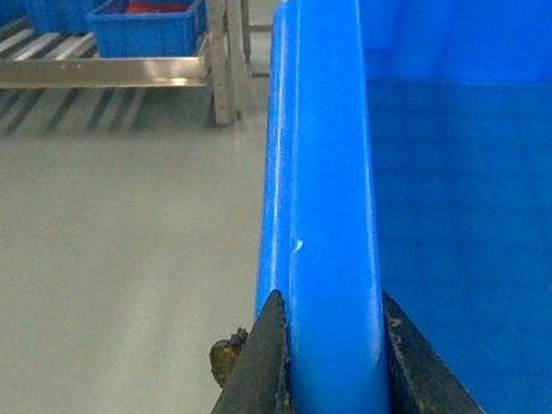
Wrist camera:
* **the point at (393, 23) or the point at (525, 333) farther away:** The point at (393, 23)
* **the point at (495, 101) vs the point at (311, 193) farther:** The point at (495, 101)
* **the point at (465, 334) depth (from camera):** 247 millimeters
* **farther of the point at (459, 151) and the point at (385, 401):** The point at (459, 151)
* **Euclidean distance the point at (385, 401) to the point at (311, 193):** 39 millimeters
